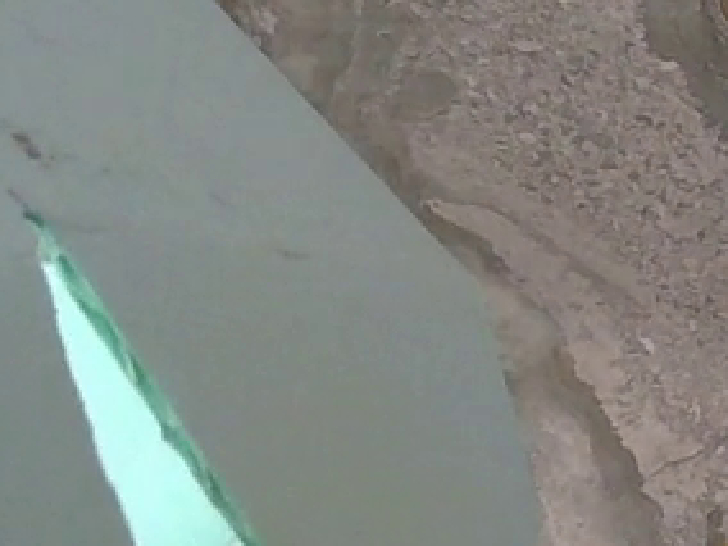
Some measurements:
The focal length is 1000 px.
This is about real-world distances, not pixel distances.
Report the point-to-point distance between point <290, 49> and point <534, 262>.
2.8 inches
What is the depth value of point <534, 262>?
7.7 inches
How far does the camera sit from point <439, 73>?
8.3 inches
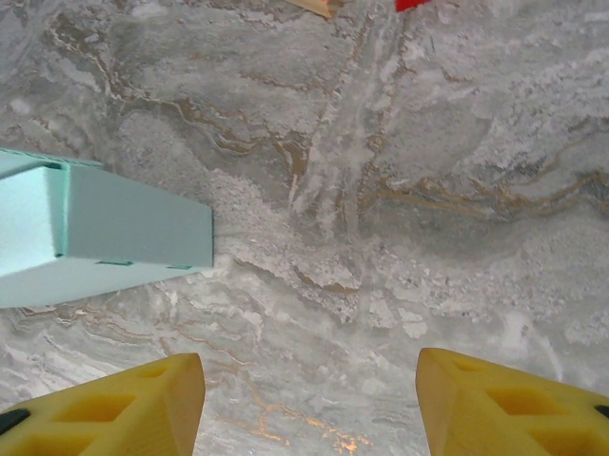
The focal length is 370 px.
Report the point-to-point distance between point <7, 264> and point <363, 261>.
6.5 inches
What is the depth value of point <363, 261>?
8.1 inches
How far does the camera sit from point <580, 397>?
2.6 inches
